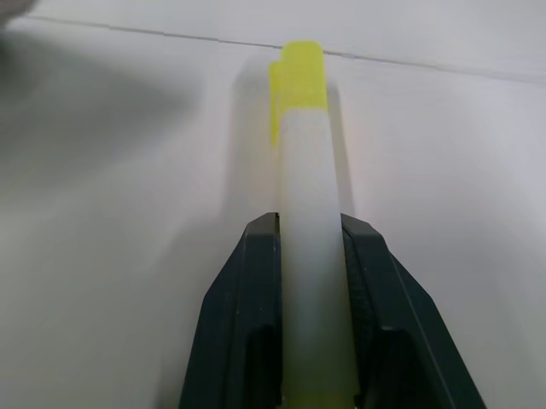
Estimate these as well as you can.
1. please estimate depth for point (229,183)
11.2cm.
2. Point (245,242) — depth?
7.5cm.
3. How far does the camera sit from point (337,266)?
7.3cm.
4. Compute the depth of point (339,100) in camera coordinates.
13.9cm.
